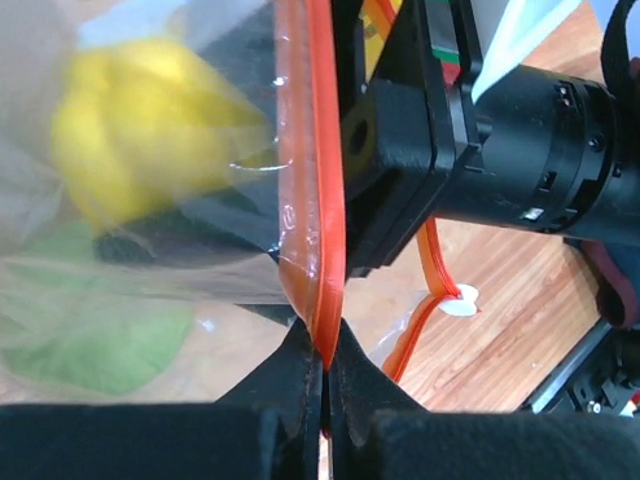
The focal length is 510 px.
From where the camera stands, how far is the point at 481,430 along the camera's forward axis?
33 mm

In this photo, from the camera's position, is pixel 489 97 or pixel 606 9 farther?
pixel 606 9

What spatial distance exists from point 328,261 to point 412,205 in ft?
0.077

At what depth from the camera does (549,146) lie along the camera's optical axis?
15.4cm

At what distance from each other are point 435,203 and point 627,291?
1.603ft

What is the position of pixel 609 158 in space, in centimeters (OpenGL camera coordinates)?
(9.1, 2.6, -15.7)

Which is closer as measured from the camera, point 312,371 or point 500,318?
point 312,371

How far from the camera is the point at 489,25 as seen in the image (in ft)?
0.389

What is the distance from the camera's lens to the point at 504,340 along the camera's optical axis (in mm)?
479

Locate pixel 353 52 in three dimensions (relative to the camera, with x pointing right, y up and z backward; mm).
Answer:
(12, 65, -178)

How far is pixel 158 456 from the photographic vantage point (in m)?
0.032

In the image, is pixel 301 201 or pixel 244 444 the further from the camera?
pixel 301 201

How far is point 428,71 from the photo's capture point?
0.114 m

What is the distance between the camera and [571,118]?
155mm

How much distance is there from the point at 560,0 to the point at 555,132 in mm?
50

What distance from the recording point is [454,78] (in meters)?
0.119

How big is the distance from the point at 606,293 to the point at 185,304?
455mm

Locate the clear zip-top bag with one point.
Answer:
[61,201]
